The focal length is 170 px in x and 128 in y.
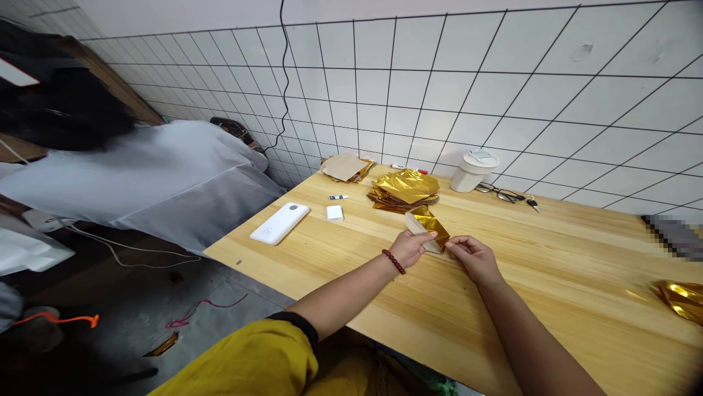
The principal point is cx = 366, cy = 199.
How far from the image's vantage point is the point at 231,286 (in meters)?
1.077

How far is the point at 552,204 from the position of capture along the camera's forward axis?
547 millimetres

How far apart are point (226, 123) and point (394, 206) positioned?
965 mm

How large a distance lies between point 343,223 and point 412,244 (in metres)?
0.198

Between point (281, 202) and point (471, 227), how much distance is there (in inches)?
21.51

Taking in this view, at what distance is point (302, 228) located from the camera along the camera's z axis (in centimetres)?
45.1

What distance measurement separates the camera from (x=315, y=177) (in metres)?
0.617

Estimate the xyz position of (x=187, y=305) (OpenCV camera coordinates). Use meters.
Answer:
(-1.017, 0.799, 0.988)

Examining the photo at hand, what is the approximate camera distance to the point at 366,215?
0.487 m

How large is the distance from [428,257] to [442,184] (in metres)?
0.342

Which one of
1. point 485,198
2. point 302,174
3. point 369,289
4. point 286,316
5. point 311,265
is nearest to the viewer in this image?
point 286,316

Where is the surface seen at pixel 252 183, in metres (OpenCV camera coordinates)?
(-0.342, -0.066, 0.523)

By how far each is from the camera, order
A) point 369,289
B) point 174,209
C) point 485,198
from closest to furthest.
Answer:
point 369,289 < point 174,209 < point 485,198

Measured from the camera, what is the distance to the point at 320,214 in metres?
0.488

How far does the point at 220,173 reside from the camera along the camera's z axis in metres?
0.431

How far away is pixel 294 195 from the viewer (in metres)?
0.547

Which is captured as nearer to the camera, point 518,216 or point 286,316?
point 286,316

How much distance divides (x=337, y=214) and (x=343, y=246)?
11.4 cm

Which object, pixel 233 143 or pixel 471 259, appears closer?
pixel 471 259

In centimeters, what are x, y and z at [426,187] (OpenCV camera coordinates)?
(18.4, -4.8, 53.2)

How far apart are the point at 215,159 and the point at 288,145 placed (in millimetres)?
476

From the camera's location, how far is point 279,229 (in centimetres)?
41.5

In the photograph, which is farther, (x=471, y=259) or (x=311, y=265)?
(x=311, y=265)
